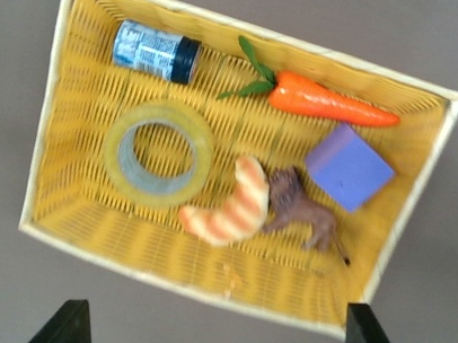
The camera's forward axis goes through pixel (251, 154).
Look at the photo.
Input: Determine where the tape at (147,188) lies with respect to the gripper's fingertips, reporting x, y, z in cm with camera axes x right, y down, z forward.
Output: (-10.1, -2.2, 30.8)
